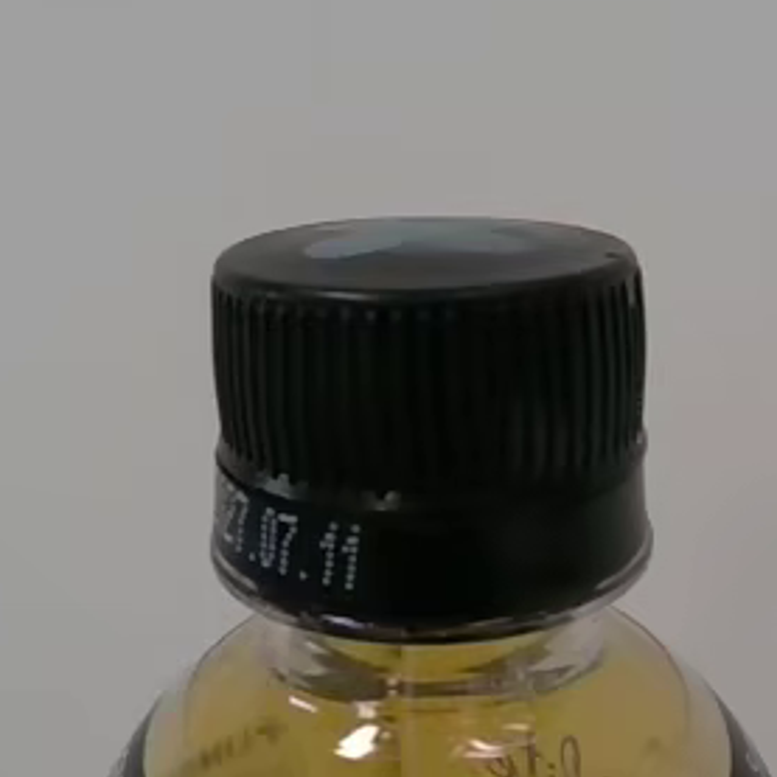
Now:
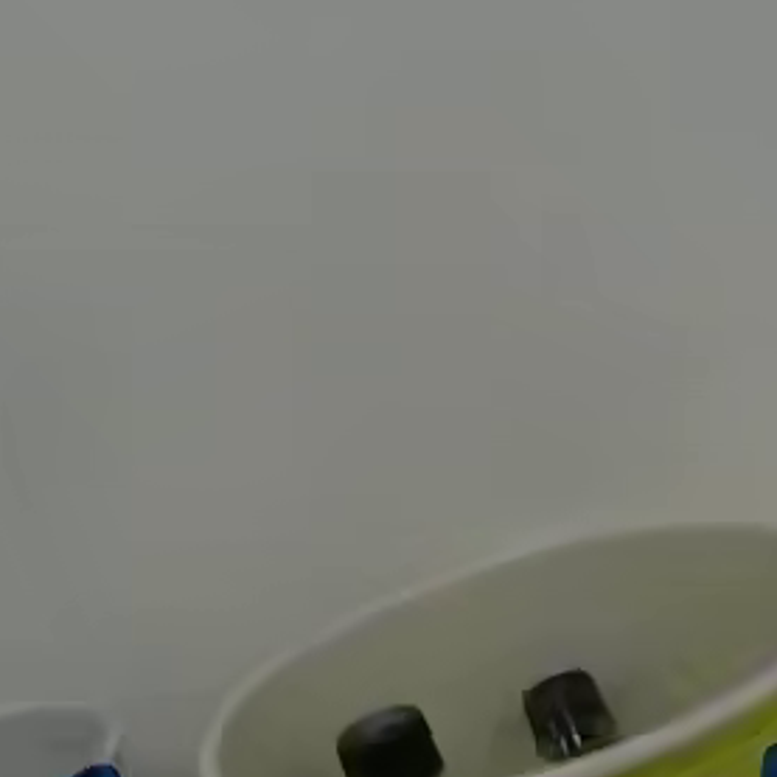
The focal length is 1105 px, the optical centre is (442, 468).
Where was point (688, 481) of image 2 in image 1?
out of view
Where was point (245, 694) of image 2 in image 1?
out of view
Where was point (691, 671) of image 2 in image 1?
out of view
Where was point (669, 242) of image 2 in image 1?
out of view
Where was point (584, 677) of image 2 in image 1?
out of view
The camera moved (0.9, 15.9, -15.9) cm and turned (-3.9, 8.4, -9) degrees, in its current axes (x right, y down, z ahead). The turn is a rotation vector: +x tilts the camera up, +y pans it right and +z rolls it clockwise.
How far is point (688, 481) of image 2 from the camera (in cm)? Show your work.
Same point in image 1: out of view, so can't triangulate
Depth by eye ≈ 40.9 cm
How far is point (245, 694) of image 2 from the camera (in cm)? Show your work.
Same point in image 1: out of view, so can't triangulate
Depth by eye ≈ 36.8 cm
